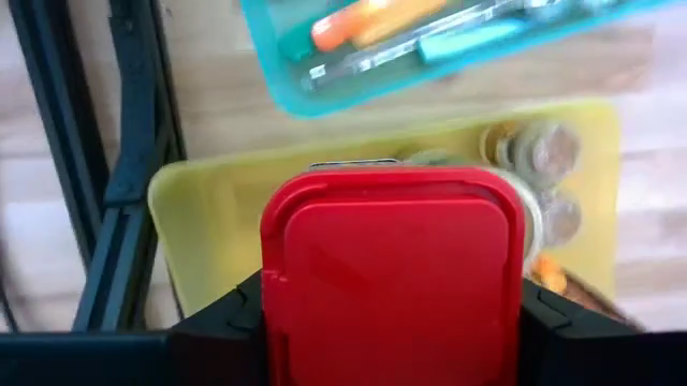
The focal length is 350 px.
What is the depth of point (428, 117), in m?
0.244
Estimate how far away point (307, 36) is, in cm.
22.2
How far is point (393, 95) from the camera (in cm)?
24.0
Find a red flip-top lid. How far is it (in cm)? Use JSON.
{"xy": [392, 267], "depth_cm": 6.0}
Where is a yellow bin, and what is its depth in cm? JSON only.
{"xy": [204, 204], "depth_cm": 23.9}
